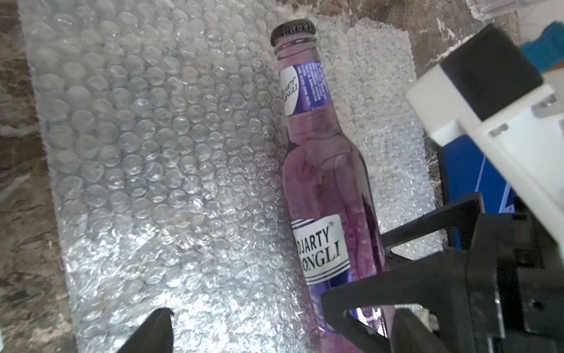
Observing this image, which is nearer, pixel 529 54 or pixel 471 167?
pixel 529 54

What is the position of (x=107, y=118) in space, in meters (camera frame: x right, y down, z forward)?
(-0.085, -0.027, 0.146)

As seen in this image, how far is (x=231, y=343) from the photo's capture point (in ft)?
0.60

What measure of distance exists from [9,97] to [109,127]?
3.9 centimetres

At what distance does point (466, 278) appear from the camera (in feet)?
0.36

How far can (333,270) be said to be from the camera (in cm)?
17.3

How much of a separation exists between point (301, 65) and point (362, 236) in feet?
0.32

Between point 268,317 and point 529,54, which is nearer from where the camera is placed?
point 529,54

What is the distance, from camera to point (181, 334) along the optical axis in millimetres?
167

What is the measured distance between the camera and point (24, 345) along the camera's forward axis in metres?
0.13

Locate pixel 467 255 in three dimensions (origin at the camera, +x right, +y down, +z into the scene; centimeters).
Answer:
(7.4, 2.9, 12.4)

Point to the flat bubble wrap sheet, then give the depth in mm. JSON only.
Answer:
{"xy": [141, 144], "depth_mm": 156}

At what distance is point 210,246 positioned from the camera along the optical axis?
0.582 feet

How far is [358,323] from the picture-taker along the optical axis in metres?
0.16

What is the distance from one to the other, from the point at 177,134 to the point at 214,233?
0.186 ft

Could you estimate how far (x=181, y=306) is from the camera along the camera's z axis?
0.17 metres

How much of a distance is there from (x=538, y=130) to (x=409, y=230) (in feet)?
0.34

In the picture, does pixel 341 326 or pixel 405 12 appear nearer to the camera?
pixel 341 326
